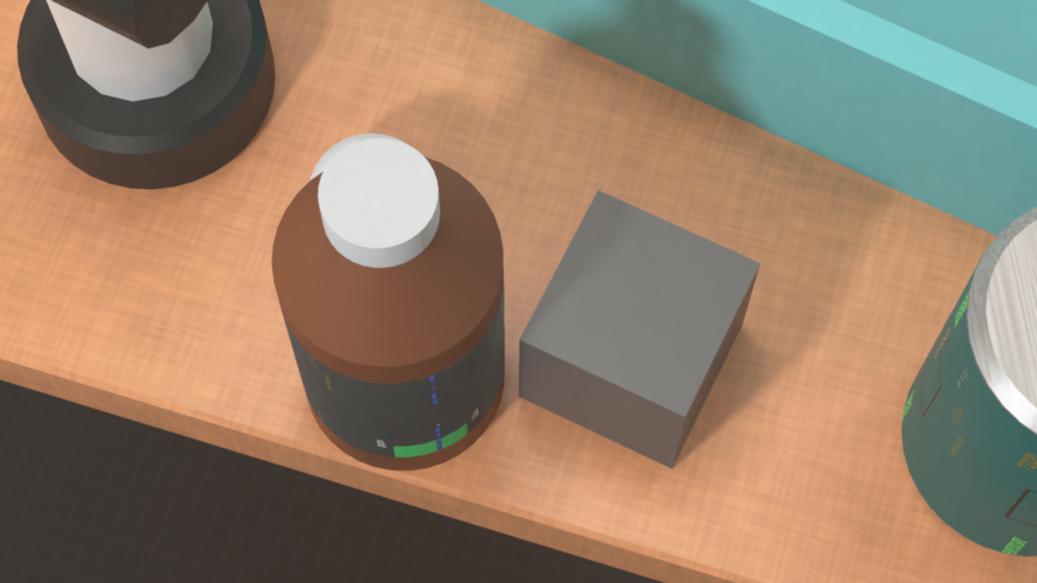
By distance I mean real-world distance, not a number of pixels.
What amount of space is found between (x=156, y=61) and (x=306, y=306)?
120mm

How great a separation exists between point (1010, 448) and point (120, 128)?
283mm

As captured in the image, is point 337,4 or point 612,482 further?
point 337,4

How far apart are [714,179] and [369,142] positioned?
18.1 centimetres

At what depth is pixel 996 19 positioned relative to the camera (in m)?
0.70

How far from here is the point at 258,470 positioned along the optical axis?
1626 millimetres

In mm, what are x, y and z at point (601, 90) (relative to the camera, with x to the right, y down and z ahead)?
(27, -66, 698)

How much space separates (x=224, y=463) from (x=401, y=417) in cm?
105.0

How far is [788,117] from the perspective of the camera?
677mm

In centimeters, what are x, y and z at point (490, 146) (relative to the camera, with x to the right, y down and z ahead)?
(-0.9, -4.7, 69.1)

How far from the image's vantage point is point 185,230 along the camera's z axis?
680mm

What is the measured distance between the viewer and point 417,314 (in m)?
0.55

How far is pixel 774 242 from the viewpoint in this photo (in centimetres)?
67.9

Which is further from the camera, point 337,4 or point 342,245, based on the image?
point 337,4

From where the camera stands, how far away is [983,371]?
55.1 centimetres

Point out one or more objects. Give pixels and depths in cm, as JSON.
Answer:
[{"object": "bottle", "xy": [394, 304], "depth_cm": 54.8}]

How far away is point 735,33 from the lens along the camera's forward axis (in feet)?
2.12

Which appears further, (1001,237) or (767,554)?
(767,554)
